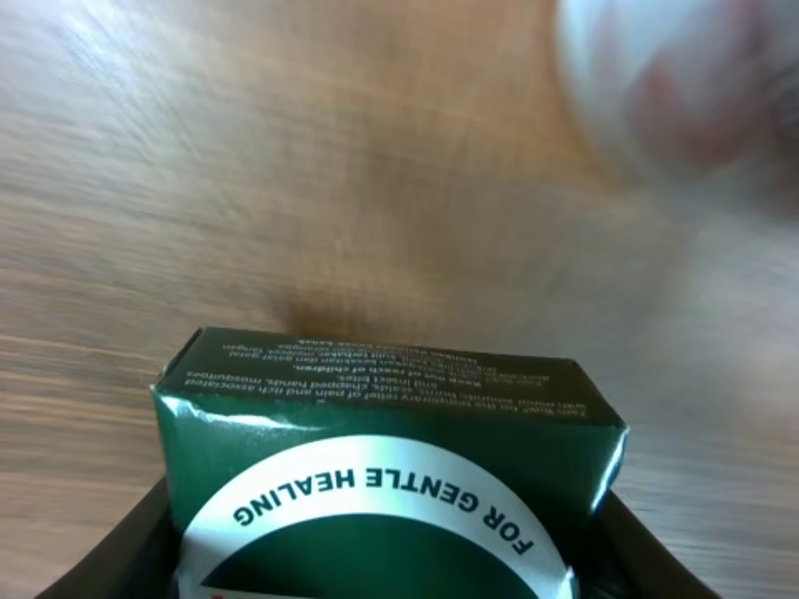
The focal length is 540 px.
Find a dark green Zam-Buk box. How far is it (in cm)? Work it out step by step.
Pixel: (392, 471)
Edges: (167, 463), (618, 463)
Apparent size = 618 - 167 = 451 px
Real size ≈ 5.7 cm
Depth = focal length · real size / apparent size = 540 · 5.7 / 451 = 6.8 cm
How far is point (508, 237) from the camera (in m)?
0.125
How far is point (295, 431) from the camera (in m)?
0.066
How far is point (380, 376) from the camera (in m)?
0.074
